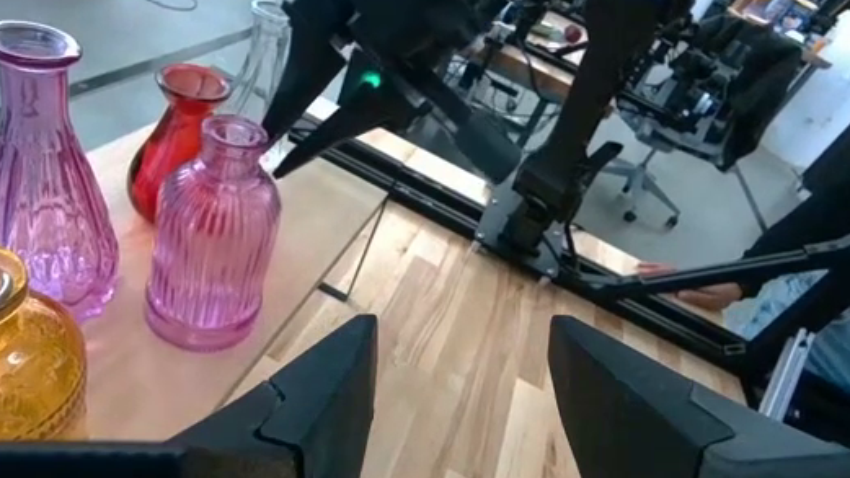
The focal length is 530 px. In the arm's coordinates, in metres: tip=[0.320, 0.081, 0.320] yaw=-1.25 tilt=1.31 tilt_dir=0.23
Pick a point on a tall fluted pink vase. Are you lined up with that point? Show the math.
Tall fluted pink vase: at (217, 194)
Going straight down, the gripper lands: below the picture
Gap right in the picture ≈ -0.086 m
Gap up in the picture ≈ 0.140 m
Picture right, in the arm's axes = (cos(yaw), sin(yaw)) = (cos(-1.25), sin(-1.25)) = (0.315, -0.949)
Picture up, in the arm's axes = (-sin(yaw), cos(yaw)) = (0.949, 0.315)
Move = gap right × picture right + gap up × picture up = -0.086 × (0.315, -0.949) + 0.140 × (0.949, 0.315) = (0.106, 0.126) m
New position = tip + move = (0.320, 0.081) + (0.106, 0.126) = (0.426, 0.207) m
Distance to move = √(0.106² + 0.126²) = 0.165 m
Lined up (within 0.02 m)? 0.165 ≥ 0.02, so no
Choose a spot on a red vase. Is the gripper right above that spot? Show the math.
Red vase: at (196, 88)
Going straight down, the gripper lands: below the picture
Gap right in the picture ≈ -0.130 m
Gap up in the picture ≈ 0.236 m
Picture right, in the arm's axes = (cos(yaw), sin(yaw)) = (cos(-1.25), sin(-1.25)) = (0.315, -0.949)
Picture up, in the arm's axes = (-sin(yaw), cos(yaw)) = (0.949, 0.315)
Move = gap right × picture right + gap up × picture up = -0.130 × (0.315, -0.949) + 0.236 × (0.949, 0.315) = (0.183, 0.198) m
New position = tip + move = (0.320, 0.081) + (0.183, 0.198) = (0.503, 0.279) m
Distance to move = √(0.183² + 0.198²) = 0.270 m
Lined up (within 0.02 m)? 0.270 ≥ 0.02, so no
